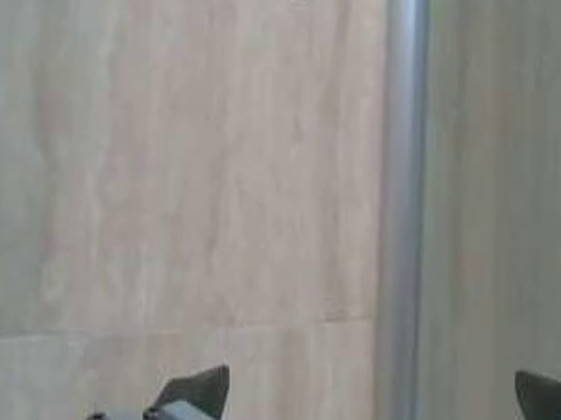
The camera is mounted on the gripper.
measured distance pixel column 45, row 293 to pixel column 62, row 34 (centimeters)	16.3
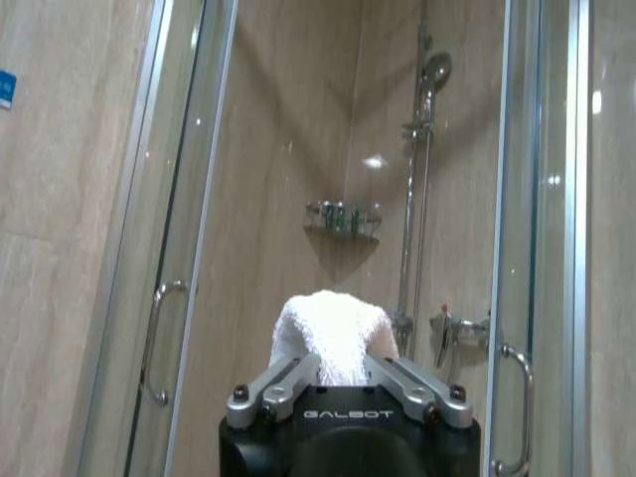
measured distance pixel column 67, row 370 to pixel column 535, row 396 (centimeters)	101.9
